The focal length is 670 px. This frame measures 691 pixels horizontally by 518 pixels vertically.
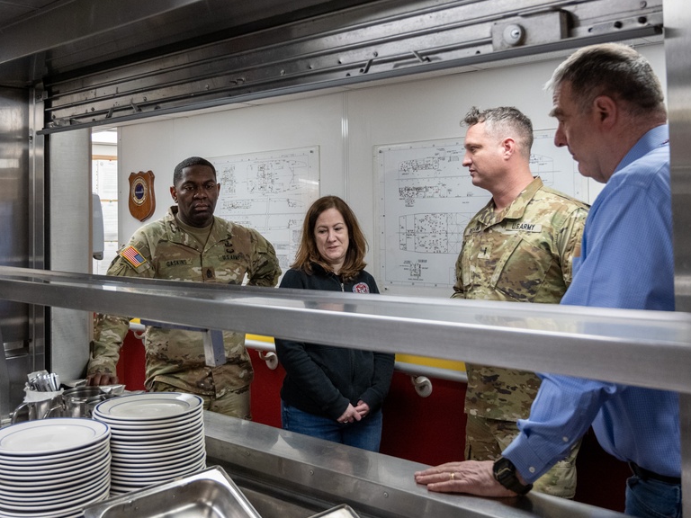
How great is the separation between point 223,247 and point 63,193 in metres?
0.75

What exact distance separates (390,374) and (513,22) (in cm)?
176

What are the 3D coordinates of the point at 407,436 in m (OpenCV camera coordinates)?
(0.26, 0.76, 2.85)

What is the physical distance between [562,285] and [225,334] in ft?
4.50

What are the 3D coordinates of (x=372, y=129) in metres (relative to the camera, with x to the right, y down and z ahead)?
(0.20, -0.98, 5.13)

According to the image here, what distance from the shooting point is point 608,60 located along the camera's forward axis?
4.47ft

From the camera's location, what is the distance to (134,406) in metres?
1.62

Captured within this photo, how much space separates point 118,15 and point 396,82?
353 centimetres

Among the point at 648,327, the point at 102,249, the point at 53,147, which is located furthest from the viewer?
the point at 102,249

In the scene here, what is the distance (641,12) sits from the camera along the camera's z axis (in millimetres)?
1024

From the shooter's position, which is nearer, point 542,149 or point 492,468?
point 492,468

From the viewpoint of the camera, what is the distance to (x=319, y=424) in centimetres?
268

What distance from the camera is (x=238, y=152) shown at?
607 centimetres

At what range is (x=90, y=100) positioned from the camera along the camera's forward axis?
2.10 m

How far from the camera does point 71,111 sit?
2196mm

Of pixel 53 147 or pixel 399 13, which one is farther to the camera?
pixel 53 147

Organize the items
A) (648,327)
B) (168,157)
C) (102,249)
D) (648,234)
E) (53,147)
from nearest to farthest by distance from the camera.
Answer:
(648,327), (648,234), (53,147), (102,249), (168,157)

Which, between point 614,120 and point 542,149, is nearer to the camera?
point 614,120

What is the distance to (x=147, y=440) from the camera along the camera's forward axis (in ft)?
4.77

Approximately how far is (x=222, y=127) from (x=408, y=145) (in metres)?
2.02

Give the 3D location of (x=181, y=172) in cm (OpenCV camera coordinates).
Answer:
(-72, -38, 300)

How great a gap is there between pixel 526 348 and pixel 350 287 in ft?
6.88

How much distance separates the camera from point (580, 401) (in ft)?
3.71
